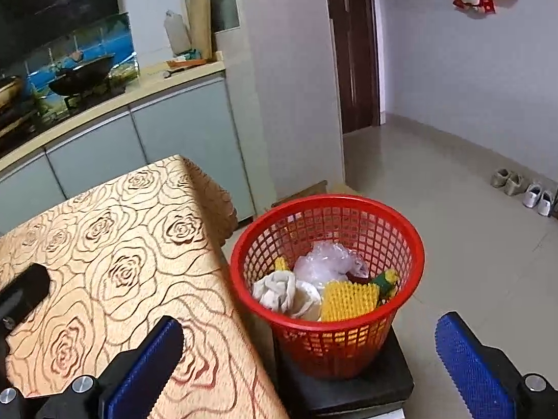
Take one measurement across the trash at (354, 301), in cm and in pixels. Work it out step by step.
True span ≈ 6.2 cm
Edge pixels: (322, 301), (377, 301)
Apparent span = 377 - 322 = 55 px
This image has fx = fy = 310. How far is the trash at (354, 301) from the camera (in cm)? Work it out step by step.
Distance from the camera = focal length · true span / apparent span = 310 · 6.2 / 55 = 34.9 cm
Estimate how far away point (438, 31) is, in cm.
156.8
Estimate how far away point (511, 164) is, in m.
1.58
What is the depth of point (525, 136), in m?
1.43
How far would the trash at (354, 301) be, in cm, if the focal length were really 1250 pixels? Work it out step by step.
Distance from the camera = focal length · true span / apparent span = 1250 · 6.2 / 55 = 140.9 cm
